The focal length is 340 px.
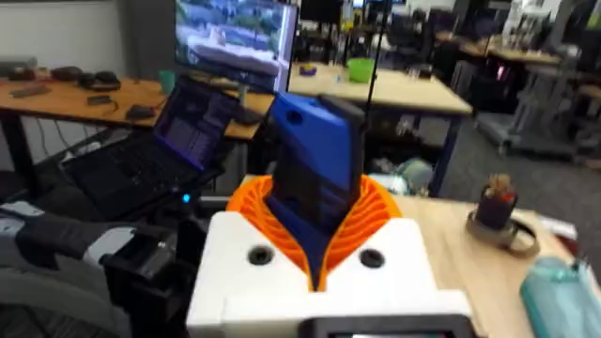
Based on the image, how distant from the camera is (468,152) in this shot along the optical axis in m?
3.684

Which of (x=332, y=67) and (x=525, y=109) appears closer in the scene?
(x=332, y=67)

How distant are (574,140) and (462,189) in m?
2.092

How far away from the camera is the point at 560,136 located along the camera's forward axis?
3.982m

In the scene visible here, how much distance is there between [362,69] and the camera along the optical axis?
2686 mm

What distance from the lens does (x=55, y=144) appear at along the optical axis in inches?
101.76

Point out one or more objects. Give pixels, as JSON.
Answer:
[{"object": "barrel", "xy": [315, 188]}]

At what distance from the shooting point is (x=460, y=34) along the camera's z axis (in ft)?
19.444

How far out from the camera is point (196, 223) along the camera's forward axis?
300mm

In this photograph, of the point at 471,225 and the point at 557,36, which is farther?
the point at 557,36

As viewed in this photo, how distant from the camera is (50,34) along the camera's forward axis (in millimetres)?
2381

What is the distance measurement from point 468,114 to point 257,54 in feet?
4.940

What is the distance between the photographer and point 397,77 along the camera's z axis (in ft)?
9.822

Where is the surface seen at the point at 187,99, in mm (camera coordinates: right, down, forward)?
(-344, -194, 1012)

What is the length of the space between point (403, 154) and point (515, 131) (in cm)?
231.2

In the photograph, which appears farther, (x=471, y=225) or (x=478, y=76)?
(x=478, y=76)

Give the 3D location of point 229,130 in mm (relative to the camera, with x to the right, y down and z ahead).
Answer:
(-326, -151, 1498)

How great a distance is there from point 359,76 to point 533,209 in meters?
1.741
